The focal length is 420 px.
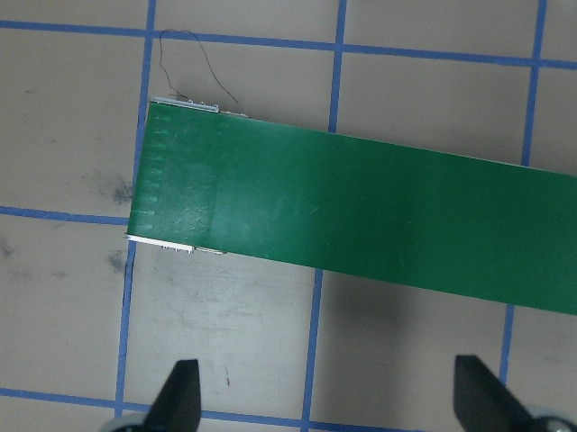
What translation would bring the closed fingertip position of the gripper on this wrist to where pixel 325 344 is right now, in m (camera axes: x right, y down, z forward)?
(0.029, 0.106, 0.369)

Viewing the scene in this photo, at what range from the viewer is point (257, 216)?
18.03 inches

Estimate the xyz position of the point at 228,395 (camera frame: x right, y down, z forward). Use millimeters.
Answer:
(-82, 231, 534)

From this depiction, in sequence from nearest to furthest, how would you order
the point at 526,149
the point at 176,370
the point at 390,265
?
the point at 176,370 → the point at 390,265 → the point at 526,149

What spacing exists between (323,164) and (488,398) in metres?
0.36

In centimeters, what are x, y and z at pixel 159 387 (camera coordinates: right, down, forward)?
(-17.2, 22.2, 53.6)

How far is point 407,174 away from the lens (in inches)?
17.93

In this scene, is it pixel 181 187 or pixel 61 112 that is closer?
pixel 181 187

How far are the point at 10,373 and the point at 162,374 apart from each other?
0.20 metres

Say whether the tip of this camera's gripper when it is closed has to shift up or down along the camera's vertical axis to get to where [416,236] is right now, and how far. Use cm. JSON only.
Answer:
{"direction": "up", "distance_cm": 3.6}

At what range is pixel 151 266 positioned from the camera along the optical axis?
0.54 m

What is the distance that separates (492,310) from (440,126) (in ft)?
0.79

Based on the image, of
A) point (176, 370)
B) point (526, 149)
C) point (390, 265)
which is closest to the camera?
point (176, 370)

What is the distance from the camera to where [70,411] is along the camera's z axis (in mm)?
540

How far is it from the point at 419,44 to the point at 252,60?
211 mm

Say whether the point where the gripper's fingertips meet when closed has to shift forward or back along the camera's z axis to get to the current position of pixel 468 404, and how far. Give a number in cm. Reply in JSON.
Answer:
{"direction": "back", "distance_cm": 2.7}

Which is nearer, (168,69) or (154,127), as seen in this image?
(154,127)

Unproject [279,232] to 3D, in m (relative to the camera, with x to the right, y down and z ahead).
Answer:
(-0.015, 0.019, 0.456)

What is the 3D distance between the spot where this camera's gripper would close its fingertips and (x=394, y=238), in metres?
0.31

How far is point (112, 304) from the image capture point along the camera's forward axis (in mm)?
537

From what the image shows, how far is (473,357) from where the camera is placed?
14.2cm

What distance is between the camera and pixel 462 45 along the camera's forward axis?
0.52 meters

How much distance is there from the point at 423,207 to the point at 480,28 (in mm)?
253

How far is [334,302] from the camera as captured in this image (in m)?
0.53

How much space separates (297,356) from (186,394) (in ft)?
1.39

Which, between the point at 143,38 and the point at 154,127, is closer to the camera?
the point at 154,127

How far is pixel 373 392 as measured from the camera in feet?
1.73
